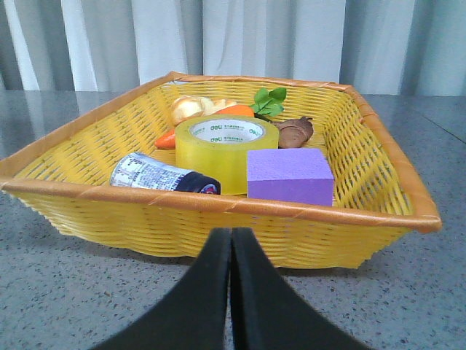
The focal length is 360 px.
> Compute the offset of the yellow tape from the fingertips (where they meet when closed) in the camera frame, x right, y down, z forward, in inches.
(-0.7, -2.0, 8.7)
> In inches, what are the coordinates of the orange carrot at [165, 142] in a camera-aligned frame (x right, y down, z forward) whose origin is the gripper's fingertip point?
(-3.3, -2.4, 12.7)
